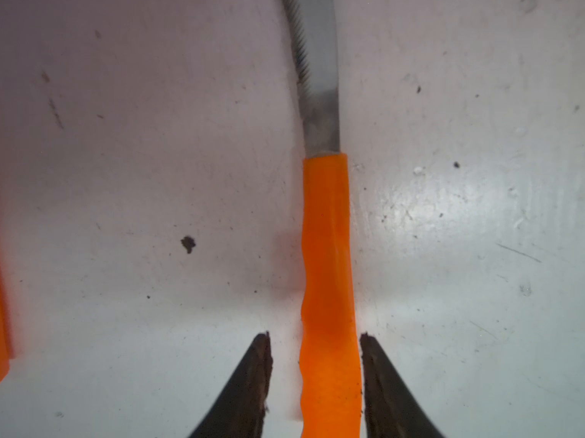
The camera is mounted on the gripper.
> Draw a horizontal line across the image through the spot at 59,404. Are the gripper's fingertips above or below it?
above
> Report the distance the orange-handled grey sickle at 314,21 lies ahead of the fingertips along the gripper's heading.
around 3.5 centimetres
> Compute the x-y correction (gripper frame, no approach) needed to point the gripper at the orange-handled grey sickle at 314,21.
right: 0.1 centimetres, then up: 10.0 centimetres
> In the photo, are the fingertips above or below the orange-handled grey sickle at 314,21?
below
